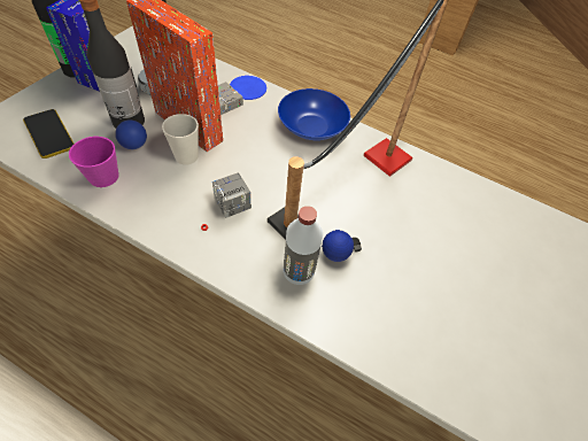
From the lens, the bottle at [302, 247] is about 70 centimeters away.
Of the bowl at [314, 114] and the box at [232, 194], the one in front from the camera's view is the box.
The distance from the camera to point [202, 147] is 99 centimeters.
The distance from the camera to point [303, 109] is 109 centimeters.
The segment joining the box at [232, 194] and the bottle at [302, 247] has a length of 23 centimeters.
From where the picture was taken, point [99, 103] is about 107 centimeters away.
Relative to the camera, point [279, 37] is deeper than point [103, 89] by 153 centimeters.
